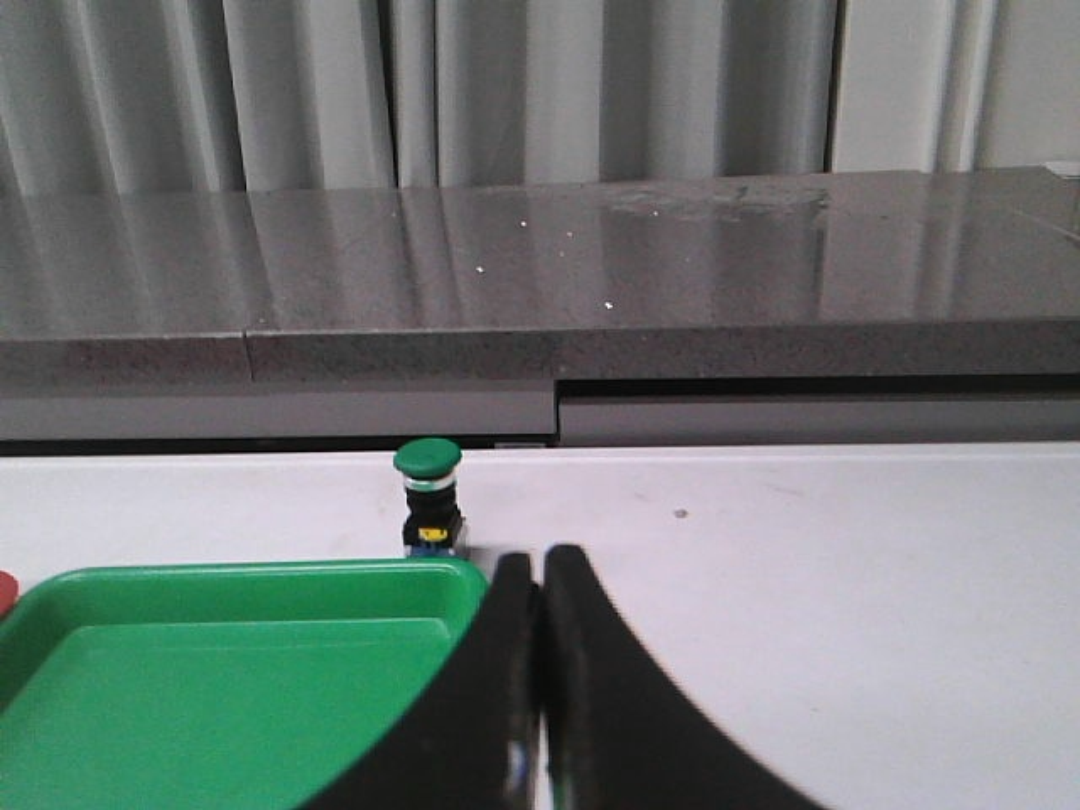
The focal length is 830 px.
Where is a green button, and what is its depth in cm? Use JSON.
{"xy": [432, 456], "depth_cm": 46.0}
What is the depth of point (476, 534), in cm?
52.3
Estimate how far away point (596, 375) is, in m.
0.594
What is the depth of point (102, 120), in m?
1.186
